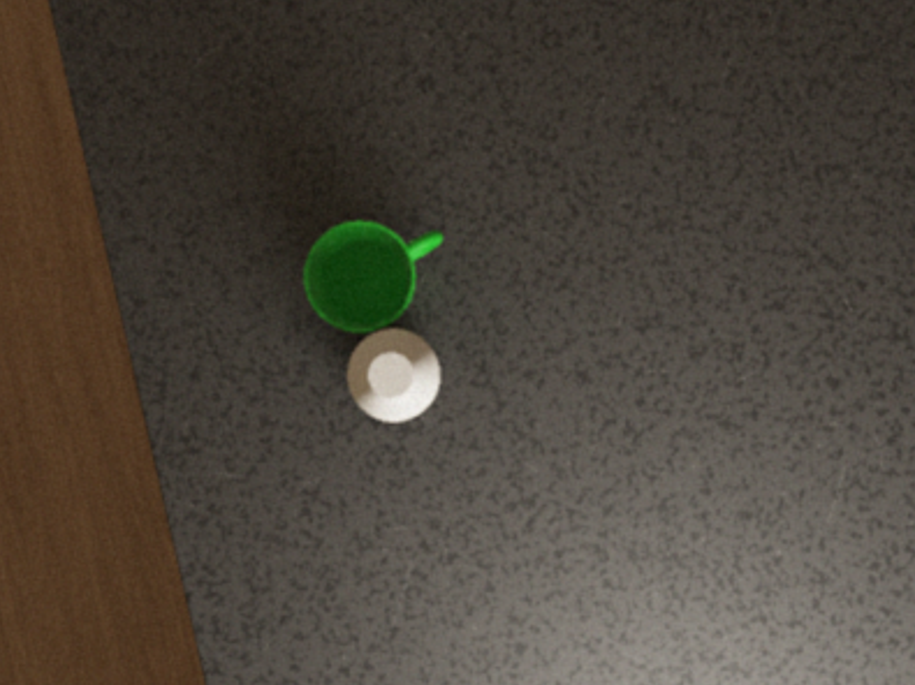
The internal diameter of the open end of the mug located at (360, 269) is 80 mm.
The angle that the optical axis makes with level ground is 88 deg.
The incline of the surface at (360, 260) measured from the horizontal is 0 deg.
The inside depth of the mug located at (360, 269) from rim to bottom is 69 mm.
